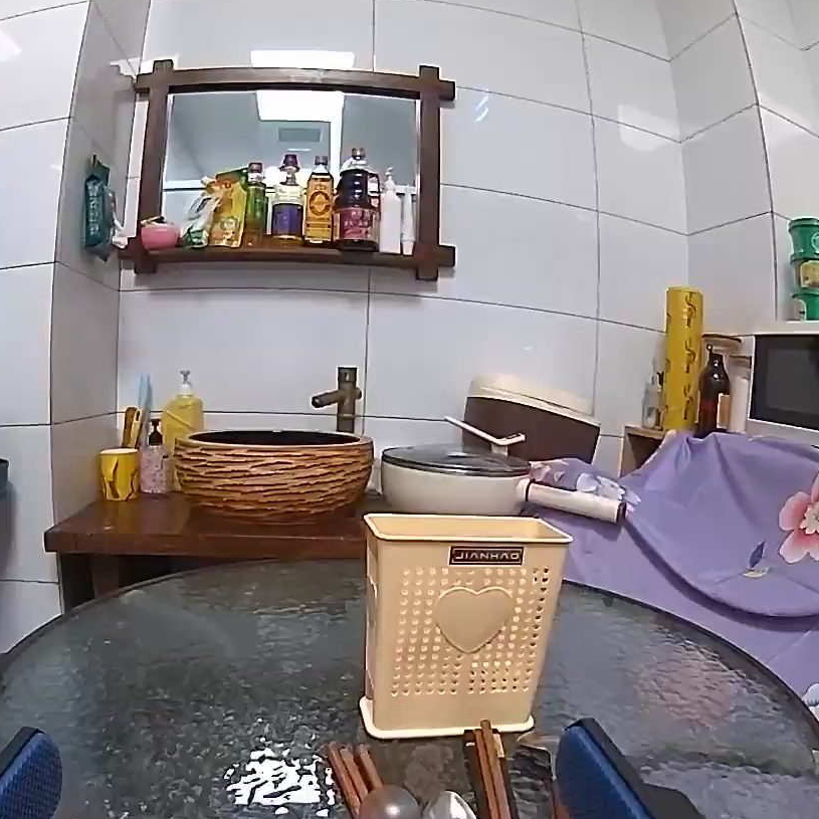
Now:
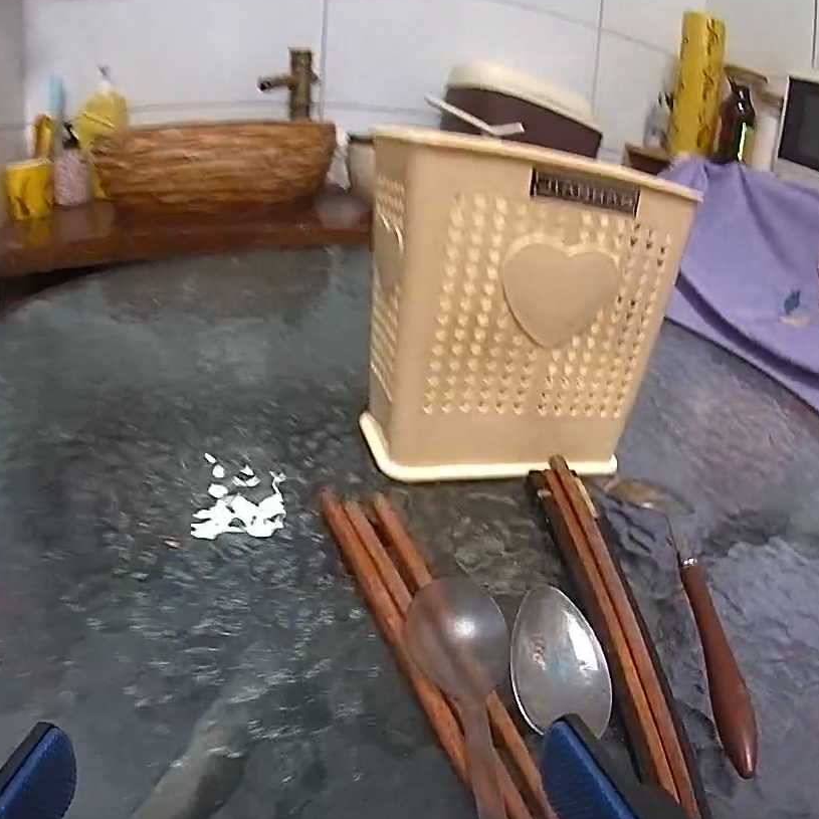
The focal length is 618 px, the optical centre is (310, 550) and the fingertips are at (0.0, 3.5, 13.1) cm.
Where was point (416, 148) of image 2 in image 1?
[379, 538]
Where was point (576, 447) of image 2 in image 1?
[498, 714]
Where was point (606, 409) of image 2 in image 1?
[517, 687]
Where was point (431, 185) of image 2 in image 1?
[389, 562]
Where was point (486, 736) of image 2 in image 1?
out of view
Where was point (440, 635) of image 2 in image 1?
[381, 814]
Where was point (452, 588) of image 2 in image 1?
[392, 791]
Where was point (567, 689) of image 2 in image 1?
out of view
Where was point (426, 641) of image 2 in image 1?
[373, 818]
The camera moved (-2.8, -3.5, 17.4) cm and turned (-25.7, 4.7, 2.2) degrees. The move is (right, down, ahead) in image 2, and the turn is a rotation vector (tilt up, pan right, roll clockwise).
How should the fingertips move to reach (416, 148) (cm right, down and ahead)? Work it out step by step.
Same point in image 1: (379, 538)
Lens distortion: too large to triangulate
Estimated depth ≈ 18.6 cm
Right of the camera ≈ 3.8 cm
Down from the camera ≈ -14.5 cm
Offset = (right, down, depth) − fingertips = (3.8, -14.5, 18.6) − (0.0, 3.5, 13.1) = (3.8, -18.0, 5.5) cm
Would the fingertips close on that exact spot? no
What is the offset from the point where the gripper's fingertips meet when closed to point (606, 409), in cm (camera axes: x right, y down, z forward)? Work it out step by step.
Same point in image 1: (517, 687)
Lens distortion: too large to triangulate
Estimated depth ≈ 27.5 cm
Right of the camera ≈ 14.7 cm
Down from the camera ≈ -7.0 cm
Offset = (right, down, depth) − fingertips = (14.7, -7.0, 27.5) − (0.0, 3.5, 13.1) = (14.7, -10.5, 14.4) cm
Would the fingertips close on that exact spot? no
